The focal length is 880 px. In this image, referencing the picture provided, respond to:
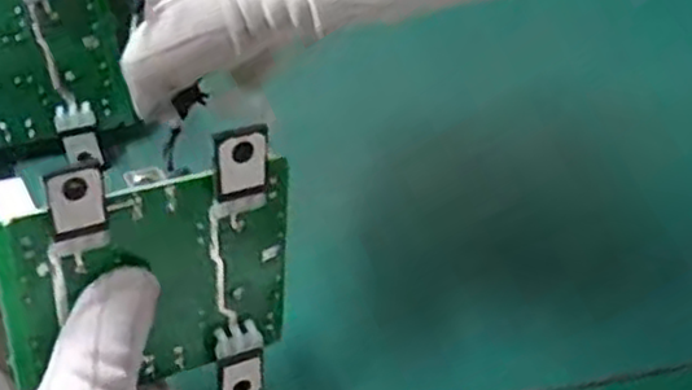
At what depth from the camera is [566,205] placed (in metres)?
0.374

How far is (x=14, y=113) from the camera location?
0.352m

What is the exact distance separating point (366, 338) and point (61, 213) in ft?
0.511

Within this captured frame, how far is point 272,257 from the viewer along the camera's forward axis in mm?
280

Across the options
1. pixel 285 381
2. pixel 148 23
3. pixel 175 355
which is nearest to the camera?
pixel 148 23

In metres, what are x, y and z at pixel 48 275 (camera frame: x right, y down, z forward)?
(-0.083, 0.022, 0.236)

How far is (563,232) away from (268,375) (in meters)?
0.137

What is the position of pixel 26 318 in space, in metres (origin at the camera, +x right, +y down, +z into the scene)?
(-0.091, 0.035, 0.239)

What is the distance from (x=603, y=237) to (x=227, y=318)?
173 millimetres

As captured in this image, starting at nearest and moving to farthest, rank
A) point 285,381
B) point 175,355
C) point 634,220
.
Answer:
point 175,355
point 285,381
point 634,220

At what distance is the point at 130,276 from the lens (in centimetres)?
24.5

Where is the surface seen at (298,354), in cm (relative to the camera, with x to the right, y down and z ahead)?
(-1.8, 6.1, 33.3)

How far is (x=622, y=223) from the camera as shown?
375 millimetres

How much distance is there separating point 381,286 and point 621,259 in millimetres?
102

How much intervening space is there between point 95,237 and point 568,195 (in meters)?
0.212

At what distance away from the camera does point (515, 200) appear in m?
0.372

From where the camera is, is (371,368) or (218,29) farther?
(371,368)

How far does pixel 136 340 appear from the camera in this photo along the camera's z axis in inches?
9.66

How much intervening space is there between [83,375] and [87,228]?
4.0 centimetres

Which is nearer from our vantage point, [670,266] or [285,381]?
[285,381]

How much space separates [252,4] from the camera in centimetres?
22.2

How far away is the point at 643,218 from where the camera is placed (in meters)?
0.374

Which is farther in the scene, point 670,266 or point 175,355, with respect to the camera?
point 670,266
